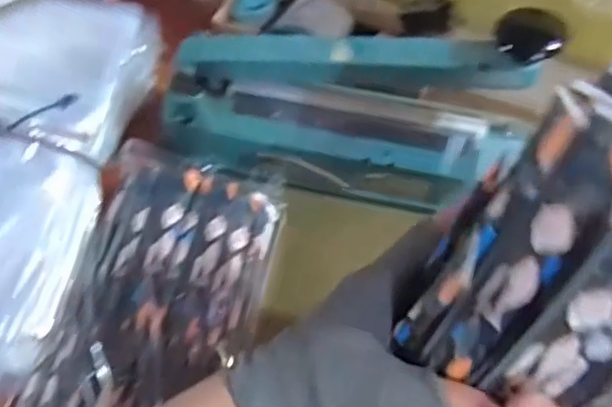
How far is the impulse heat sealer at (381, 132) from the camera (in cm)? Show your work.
Endpoints: (169, 84), (559, 51)
True span: about 30.8 cm
Span in pixels = sqrt((559 - 169)^2 + (84 - 51)^2) = 391 px
Focal length: about 610 px
Distance from the camera = focal length * true span / span in pixels = 610 * 30.8 / 391 = 48.1 cm
